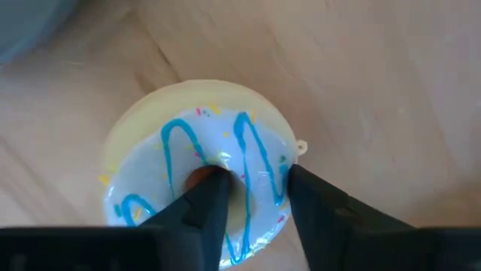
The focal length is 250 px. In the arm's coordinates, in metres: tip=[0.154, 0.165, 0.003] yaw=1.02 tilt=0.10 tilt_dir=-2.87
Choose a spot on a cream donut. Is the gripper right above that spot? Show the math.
Cream donut: at (199, 161)
Going straight down, the gripper lands at: (263, 177)
Gap right in the image ≈ -0.023 m
Gap up in the image ≈ 0.015 m
Image right, in the arm's axes = (cos(yaw), sin(yaw)) = (cos(1.02), sin(1.02)) = (0.523, 0.852)
Image up, in the arm's axes = (-sin(yaw), cos(yaw)) = (-0.852, 0.523)
Move = gap right × image right + gap up × image up = -0.023 × (0.523, 0.852) + 0.015 × (-0.852, 0.523) = (-0.025, -0.012) m
New position = tip + move = (0.154, 0.165) + (-0.025, -0.012) = (0.129, 0.153) m
Distance to move = √((-0.025)² + (-0.012)²) = 0.028 m
Lined up (within 0.02 m)? 0.028 ≥ 0.02, so no
